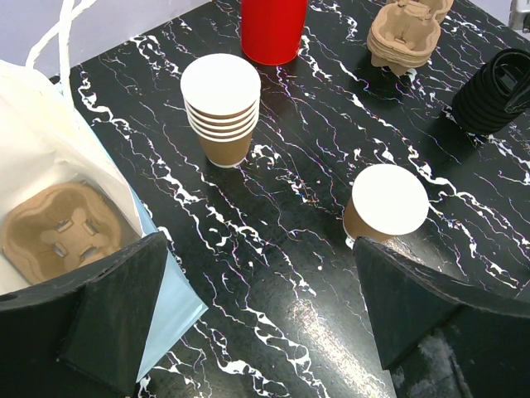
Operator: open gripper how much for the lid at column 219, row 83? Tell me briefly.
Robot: The lid at column 219, row 83 has a width of 8.8 cm.
